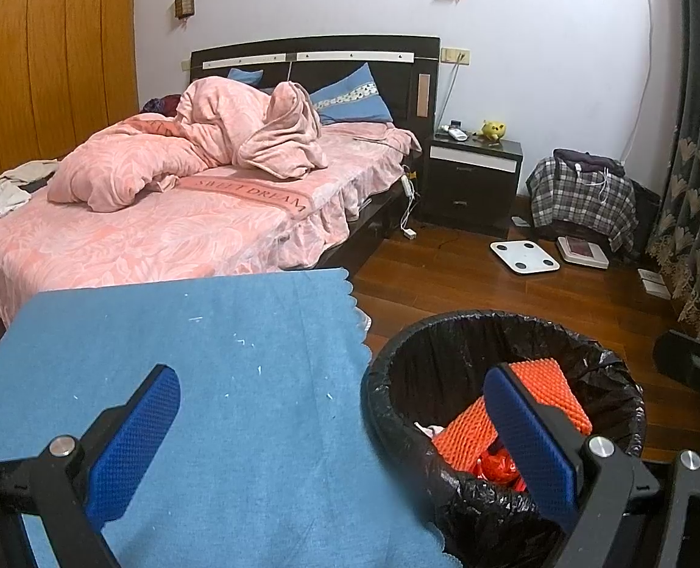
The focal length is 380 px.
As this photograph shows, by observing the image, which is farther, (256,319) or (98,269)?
(98,269)

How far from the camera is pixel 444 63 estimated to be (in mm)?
1876

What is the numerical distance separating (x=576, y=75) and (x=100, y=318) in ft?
7.689

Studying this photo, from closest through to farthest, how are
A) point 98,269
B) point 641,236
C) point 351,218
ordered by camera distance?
point 98,269
point 351,218
point 641,236

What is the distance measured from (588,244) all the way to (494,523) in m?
2.000

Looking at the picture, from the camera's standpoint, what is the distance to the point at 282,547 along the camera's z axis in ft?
0.819

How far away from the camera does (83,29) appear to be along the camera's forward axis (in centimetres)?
205.5

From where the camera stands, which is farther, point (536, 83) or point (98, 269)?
point (536, 83)

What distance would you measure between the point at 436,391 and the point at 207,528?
344 millimetres

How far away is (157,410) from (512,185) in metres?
1.933

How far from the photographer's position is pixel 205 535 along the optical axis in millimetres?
249

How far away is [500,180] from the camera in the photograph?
5.715 ft

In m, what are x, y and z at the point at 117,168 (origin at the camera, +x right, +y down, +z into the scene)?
(-0.682, -0.334, 0.912)

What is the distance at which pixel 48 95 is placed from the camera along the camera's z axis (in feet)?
6.696

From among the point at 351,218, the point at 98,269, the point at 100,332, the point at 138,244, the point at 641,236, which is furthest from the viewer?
the point at 641,236

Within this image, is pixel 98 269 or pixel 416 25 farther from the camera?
pixel 416 25

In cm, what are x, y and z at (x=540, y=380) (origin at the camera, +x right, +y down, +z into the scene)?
(25.1, 12.8, 43.9)

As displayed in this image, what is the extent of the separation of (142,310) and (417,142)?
1836 mm

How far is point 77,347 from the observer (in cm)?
42.7

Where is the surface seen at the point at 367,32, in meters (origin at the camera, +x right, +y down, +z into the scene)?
(0.127, -1.551, 1.942)

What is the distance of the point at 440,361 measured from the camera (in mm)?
495

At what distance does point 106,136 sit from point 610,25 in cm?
261.1

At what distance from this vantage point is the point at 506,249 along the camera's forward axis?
5.769 feet
